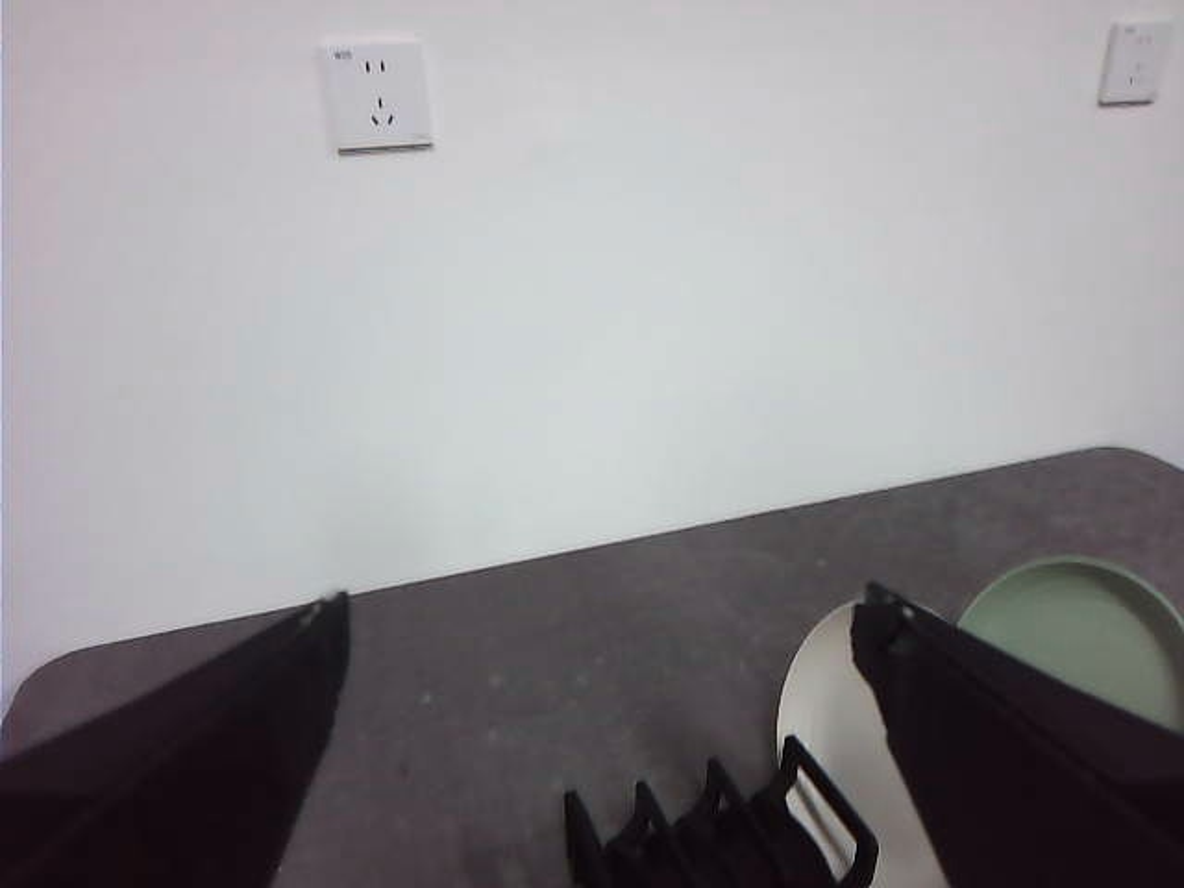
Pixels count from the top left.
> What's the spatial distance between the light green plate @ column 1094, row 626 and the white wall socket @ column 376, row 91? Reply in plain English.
Straight line: 728 millimeters.
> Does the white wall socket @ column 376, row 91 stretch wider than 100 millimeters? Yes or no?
No.
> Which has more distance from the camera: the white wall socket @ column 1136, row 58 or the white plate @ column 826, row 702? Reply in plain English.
It's the white wall socket.
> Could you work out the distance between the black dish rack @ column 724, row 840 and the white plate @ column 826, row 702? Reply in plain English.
I'd say 126 millimeters.
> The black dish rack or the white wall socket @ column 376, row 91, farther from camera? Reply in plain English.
I'd go with the white wall socket.
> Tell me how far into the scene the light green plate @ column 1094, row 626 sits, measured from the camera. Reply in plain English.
Maybe 635 millimeters.
